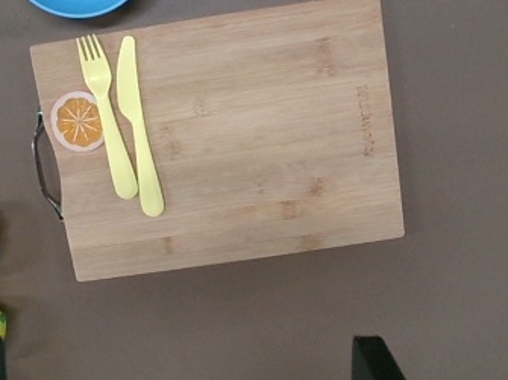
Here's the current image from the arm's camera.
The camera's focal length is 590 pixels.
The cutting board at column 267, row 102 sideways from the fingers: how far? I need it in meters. right 0.057m
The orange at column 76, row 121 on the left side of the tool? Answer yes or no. yes
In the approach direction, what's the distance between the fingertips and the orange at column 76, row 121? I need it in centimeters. roughly 39.2cm
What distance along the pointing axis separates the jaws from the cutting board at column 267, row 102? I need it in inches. roughly 15.5in
